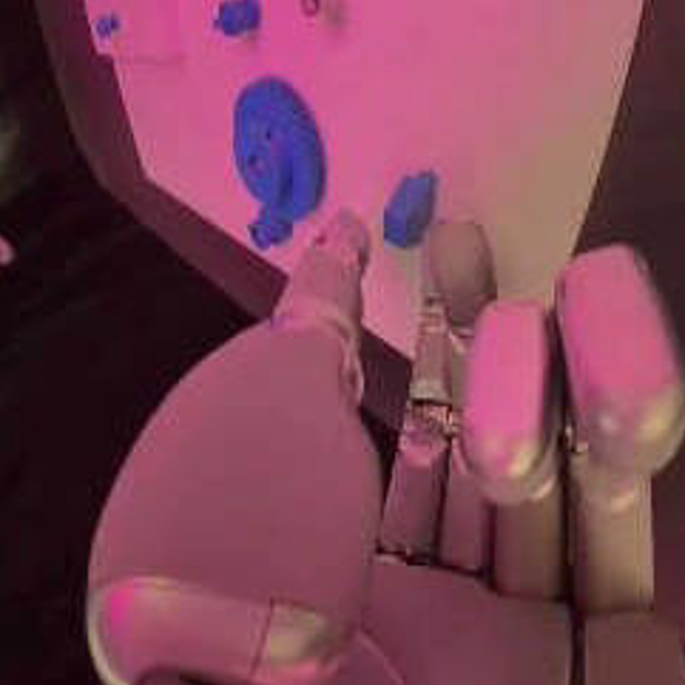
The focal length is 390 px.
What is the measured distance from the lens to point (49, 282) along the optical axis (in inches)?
32.15

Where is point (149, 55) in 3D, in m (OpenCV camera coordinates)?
(-0.133, -0.154, 0.213)

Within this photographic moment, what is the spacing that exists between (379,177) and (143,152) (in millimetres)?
272

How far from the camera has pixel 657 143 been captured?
81mm

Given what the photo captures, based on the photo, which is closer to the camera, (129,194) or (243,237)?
(243,237)

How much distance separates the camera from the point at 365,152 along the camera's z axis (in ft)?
0.512

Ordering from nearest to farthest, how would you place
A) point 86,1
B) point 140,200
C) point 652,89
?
point 652,89, point 86,1, point 140,200

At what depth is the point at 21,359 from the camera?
71.1 centimetres

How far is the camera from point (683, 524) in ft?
0.445

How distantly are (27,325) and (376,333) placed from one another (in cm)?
95.4

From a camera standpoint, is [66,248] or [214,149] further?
[66,248]

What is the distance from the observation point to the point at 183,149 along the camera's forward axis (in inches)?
10.28

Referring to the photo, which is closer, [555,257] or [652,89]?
[652,89]

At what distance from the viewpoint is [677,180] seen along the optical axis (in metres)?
0.082

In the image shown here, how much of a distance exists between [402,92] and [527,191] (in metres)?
0.054

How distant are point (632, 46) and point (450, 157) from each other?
0.070 meters

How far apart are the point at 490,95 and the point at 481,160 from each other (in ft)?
0.064

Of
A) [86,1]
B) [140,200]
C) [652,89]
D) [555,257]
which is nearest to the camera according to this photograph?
[652,89]

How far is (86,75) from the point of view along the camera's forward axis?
338 mm

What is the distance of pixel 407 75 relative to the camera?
0.123 m

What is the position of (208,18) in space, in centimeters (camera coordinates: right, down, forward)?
(-7.2, -13.5, 16.7)

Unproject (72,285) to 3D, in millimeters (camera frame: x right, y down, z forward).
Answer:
(-673, -111, 817)

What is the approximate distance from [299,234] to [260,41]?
0.089 metres
